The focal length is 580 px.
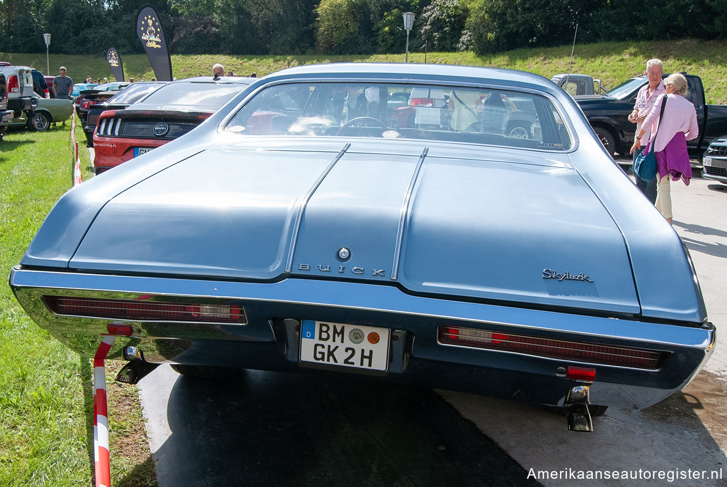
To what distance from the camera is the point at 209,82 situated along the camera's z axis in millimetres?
7555

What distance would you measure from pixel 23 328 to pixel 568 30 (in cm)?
3855

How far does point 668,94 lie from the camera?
6266mm

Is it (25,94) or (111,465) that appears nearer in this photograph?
(111,465)

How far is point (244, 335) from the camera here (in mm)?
1945

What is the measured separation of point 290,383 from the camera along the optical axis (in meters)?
3.18

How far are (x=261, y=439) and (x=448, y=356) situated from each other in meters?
1.15

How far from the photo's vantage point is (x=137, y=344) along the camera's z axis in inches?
82.6

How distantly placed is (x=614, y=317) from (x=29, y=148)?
529 inches

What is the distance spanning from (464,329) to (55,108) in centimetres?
1831

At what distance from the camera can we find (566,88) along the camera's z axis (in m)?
13.3

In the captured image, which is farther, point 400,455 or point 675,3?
point 675,3

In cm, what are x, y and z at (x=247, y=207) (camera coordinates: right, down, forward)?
(-41, -12, 204)

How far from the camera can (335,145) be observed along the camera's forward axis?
2748 mm

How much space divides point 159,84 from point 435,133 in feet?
24.8

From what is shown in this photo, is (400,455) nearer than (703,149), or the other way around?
(400,455)

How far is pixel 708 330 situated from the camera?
68.0 inches

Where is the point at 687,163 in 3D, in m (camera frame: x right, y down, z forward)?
(3.55, -0.87, 6.37)

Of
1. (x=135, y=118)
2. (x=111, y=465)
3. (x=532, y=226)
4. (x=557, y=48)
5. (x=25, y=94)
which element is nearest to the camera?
(x=532, y=226)

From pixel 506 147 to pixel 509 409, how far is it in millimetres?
1339

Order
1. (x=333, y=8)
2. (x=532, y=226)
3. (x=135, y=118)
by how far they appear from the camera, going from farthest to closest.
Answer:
1. (x=333, y=8)
2. (x=135, y=118)
3. (x=532, y=226)

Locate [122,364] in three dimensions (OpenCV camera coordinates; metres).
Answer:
(-1.40, 0.71, 3.39)

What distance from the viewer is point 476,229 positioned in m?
1.92
